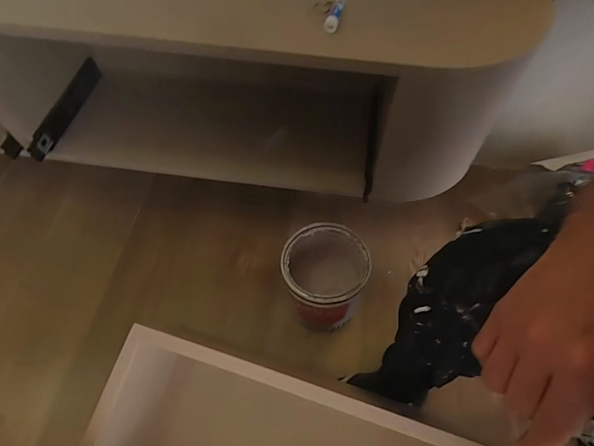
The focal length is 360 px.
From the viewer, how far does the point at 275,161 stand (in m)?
0.79

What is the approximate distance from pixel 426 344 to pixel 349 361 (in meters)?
0.40

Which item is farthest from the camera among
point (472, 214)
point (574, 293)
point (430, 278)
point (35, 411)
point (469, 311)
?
point (472, 214)

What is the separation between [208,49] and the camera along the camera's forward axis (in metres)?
0.51

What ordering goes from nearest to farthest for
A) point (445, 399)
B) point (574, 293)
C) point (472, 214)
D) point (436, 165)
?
point (574, 293)
point (445, 399)
point (436, 165)
point (472, 214)

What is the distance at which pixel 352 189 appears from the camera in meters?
0.74

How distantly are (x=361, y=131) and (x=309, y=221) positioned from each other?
259 mm

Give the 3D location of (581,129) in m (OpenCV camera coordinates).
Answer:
(0.773, -0.252, 0.936)

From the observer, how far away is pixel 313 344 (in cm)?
82.3

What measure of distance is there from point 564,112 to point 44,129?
119.4 centimetres

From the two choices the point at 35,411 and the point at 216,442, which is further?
the point at 35,411

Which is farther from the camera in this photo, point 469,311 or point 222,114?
point 222,114

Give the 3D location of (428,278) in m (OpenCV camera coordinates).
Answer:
(0.148, 0.063, 0.390)

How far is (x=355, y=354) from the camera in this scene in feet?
2.63

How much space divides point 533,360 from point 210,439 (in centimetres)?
59.8

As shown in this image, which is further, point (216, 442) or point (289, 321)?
point (289, 321)

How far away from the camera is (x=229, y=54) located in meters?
0.51

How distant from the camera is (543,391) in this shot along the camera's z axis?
0.21 meters

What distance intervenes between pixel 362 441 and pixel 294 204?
1.602 feet

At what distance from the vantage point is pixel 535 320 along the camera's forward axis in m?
0.22

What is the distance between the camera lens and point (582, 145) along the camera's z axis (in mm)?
978

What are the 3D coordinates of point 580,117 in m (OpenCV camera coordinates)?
(0.743, -0.277, 0.906)

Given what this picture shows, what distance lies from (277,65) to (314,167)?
0.927ft
